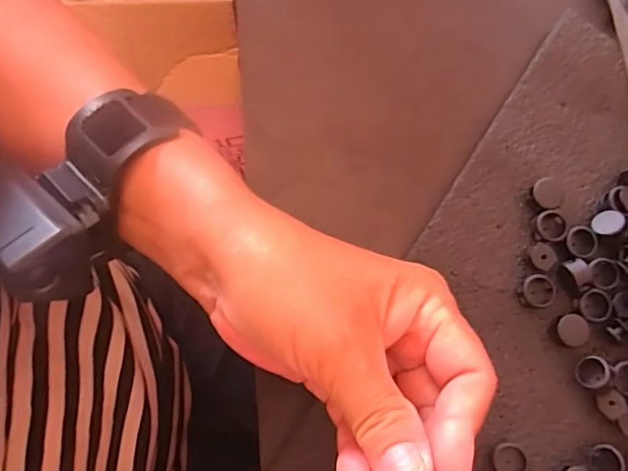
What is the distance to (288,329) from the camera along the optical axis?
18.2 centimetres

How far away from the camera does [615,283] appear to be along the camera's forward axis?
0.270m

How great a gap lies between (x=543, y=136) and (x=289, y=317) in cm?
19.6

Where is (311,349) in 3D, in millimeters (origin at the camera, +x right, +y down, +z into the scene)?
(-1, 38, 181)

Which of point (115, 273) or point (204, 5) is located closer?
point (115, 273)

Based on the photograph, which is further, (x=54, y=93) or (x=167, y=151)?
(x=54, y=93)

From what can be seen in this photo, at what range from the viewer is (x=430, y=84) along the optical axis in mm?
311

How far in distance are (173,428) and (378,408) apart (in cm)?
25.5

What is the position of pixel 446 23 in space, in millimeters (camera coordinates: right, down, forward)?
(80, -128, 320)

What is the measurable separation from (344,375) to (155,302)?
248 mm

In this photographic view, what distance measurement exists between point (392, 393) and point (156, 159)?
12.8 centimetres

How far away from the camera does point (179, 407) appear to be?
0.395m

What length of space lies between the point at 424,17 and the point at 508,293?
0.172m

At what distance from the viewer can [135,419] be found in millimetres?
334

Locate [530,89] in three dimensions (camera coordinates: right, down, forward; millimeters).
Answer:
(123, -83, 299)

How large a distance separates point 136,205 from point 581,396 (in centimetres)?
23.3

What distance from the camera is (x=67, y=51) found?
262mm

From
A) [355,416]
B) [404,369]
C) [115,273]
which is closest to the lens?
[355,416]

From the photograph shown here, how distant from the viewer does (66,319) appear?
296mm

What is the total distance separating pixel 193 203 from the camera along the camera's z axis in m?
0.207

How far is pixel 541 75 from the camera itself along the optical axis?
0.300 metres

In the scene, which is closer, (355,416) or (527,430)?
(355,416)

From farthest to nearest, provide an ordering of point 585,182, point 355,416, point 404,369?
1. point 585,182
2. point 404,369
3. point 355,416
